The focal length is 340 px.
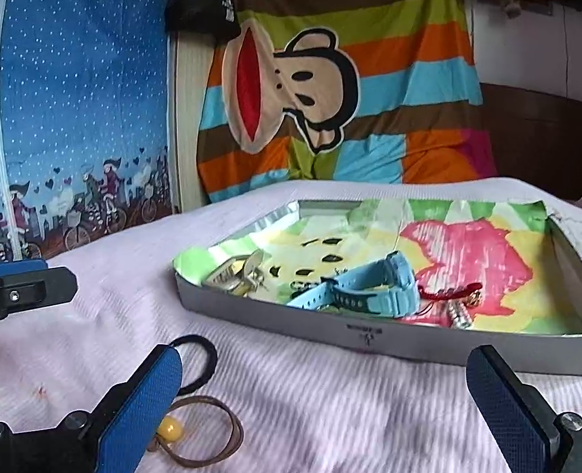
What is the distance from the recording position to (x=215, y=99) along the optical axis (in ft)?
4.87

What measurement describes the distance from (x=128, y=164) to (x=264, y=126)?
0.60 meters

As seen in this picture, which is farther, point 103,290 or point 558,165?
point 558,165

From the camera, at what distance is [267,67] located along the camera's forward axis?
144.8cm

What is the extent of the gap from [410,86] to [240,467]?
152.1 cm

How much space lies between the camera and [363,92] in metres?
1.44

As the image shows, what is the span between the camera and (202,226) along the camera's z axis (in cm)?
43.1

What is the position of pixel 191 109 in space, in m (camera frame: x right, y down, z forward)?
(-0.464, -0.583, 1.439)

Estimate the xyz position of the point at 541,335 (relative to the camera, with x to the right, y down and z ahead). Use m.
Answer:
(0.142, 0.056, 0.149)

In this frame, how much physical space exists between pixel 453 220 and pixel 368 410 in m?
0.27

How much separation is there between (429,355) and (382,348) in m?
0.03

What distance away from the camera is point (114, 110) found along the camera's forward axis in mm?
990

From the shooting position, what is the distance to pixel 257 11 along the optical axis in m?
1.45

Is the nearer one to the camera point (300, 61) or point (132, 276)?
point (132, 276)

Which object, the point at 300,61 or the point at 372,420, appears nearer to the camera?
the point at 372,420

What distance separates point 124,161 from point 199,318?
0.99 metres

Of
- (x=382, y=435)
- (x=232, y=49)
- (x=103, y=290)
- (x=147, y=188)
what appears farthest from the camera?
(x=232, y=49)

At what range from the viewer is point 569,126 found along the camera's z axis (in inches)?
45.88

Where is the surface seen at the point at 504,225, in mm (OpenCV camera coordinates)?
(243, -15, 332)

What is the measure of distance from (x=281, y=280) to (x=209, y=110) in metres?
1.38

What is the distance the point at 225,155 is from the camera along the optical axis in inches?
58.41

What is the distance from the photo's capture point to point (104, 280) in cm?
30.9

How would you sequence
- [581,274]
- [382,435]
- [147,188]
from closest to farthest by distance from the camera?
[382,435]
[581,274]
[147,188]
